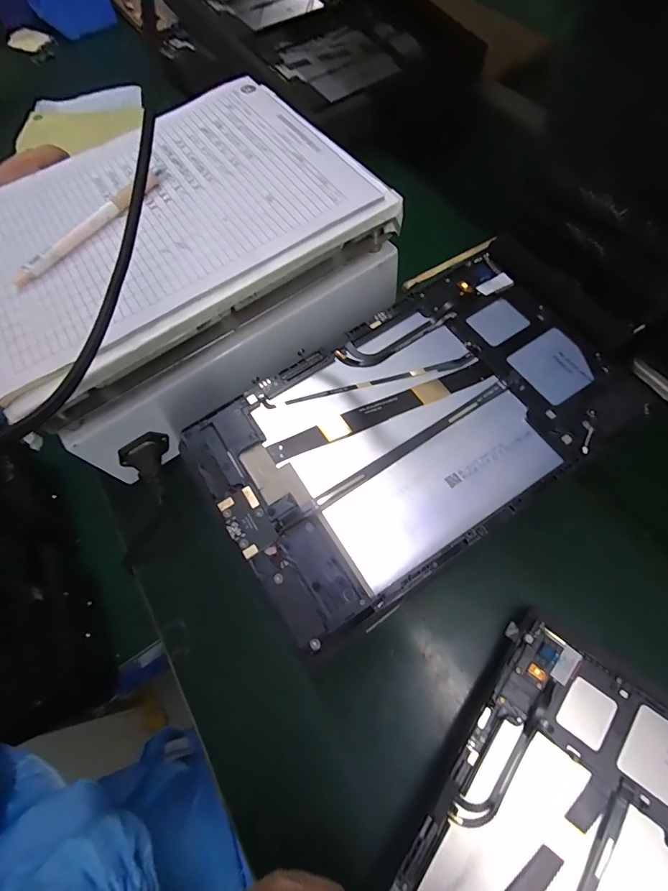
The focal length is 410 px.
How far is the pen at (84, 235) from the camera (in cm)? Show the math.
Edges: (14, 285), (159, 173)
Actual size across the view ≈ 13.4 cm
Size in pixels = √((159 − 14)² + (285 − 173)²) = 183 px
Depth = focal length × actual size ÷ size in pixels = 410 × 13.4 ÷ 183 = 30.0 cm
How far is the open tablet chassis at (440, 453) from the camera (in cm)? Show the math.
Edges: (241, 556), (585, 343)
Actual size across the view ≈ 23.9 cm
Size in pixels = √((585 − 241)² + (556 − 343)²) = 405 px
Depth = focal length × actual size ÷ size in pixels = 410 × 23.9 ÷ 405 = 24.2 cm
